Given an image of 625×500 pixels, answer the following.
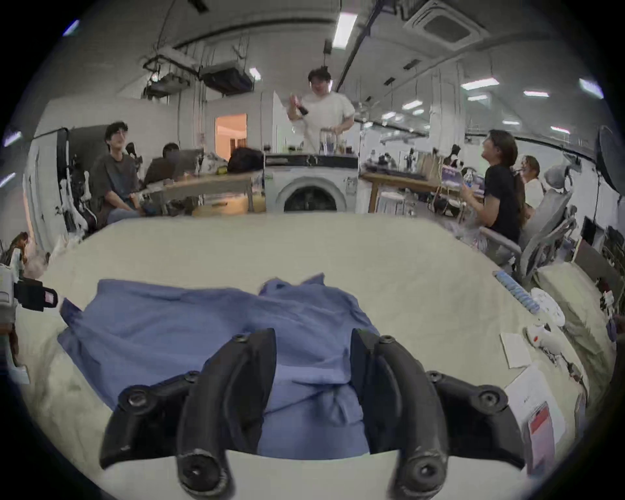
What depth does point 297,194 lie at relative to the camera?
112.2 centimetres

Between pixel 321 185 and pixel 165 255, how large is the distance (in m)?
0.910

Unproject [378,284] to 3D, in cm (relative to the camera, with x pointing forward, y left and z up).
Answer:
(37.1, -13.9, -7.1)

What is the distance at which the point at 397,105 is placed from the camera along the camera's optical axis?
18.898 ft

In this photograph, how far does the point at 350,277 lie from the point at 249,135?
19.996ft

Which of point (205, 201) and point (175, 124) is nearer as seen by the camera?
point (205, 201)

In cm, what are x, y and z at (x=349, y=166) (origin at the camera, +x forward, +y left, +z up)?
(103.4, -22.4, 50.9)

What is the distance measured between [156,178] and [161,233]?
56.8 centimetres

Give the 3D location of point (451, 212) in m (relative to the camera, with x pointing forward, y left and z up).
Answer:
(3.032, -2.823, 0.763)

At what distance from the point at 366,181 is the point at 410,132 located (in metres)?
7.665

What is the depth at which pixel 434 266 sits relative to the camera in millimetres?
441

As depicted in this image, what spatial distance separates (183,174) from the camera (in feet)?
3.418

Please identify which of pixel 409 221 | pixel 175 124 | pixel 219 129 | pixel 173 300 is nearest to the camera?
pixel 173 300

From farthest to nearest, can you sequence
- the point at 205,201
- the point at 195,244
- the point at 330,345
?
the point at 205,201
the point at 195,244
the point at 330,345

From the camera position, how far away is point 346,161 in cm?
102.4

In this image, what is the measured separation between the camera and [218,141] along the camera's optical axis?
485.1cm

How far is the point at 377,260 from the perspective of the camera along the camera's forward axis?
463 millimetres

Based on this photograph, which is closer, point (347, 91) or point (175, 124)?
point (175, 124)

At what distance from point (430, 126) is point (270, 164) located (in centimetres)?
641.3

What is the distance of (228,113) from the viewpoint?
14.404 feet

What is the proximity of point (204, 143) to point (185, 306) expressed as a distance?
6.549 meters

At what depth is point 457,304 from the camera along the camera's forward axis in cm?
30.1
